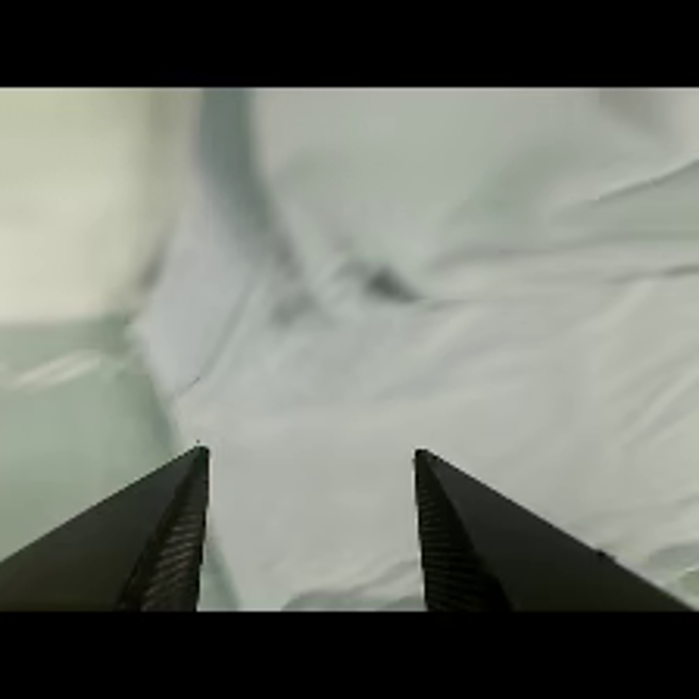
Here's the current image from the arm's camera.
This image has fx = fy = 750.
<question>How far does the spot at pixel (697, 429) lie from the point of view of this shot, in cm? A rough figure will do.</question>
<answer>~34 centimetres</answer>
<question>Work out how far the spot at pixel (298, 351) is from the camera's viewpoint. (Unit: cm) A rough figure will do.</question>
<answer>~24 centimetres</answer>
<question>What's the range from the camera to the spot at pixel (288, 157), in cm? A rough figure will do.</question>
<answer>~19 centimetres</answer>
<question>Is the spot at pixel (219, 585) or is the spot at pixel (669, 191) the farther one from the camera?</question>
<answer>the spot at pixel (219, 585)</answer>
